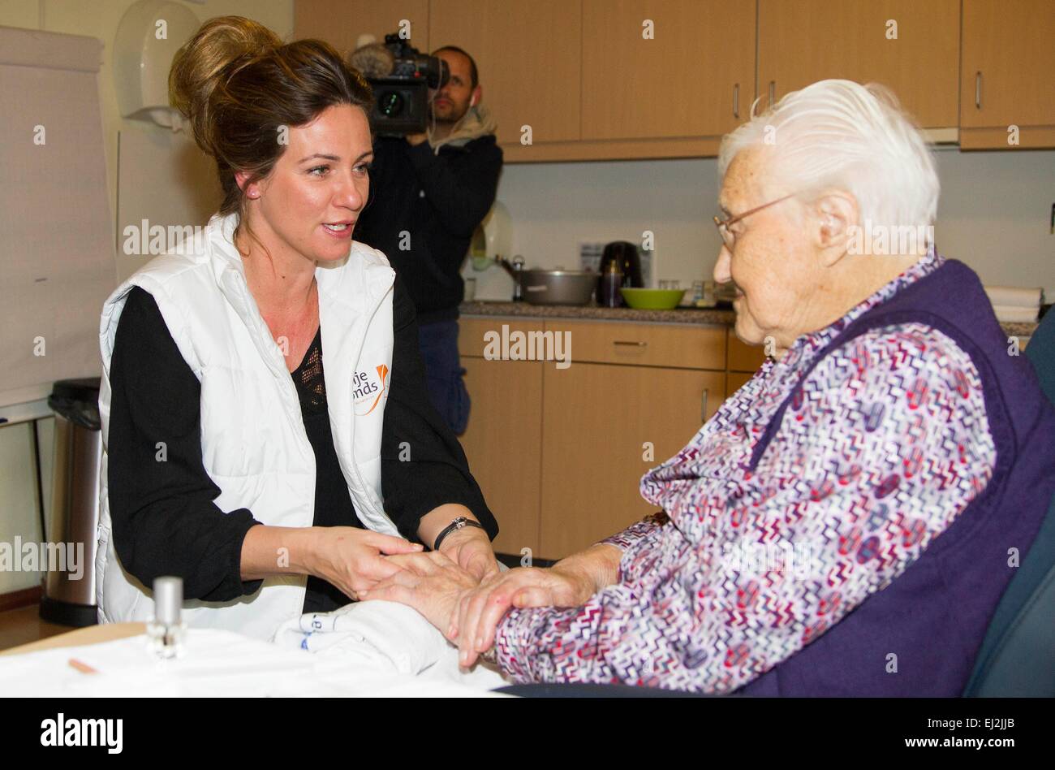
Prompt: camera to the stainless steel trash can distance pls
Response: Approximately 4.14 metres

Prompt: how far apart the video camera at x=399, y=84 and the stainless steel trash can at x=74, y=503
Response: Approximately 1.36 metres

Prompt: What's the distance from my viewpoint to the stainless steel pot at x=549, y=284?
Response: Approximately 4.80 metres

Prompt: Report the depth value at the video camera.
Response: Approximately 4.39 metres

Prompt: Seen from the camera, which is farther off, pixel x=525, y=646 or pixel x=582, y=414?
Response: Pixel x=582, y=414

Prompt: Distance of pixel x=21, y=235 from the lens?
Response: Approximately 4.09 metres

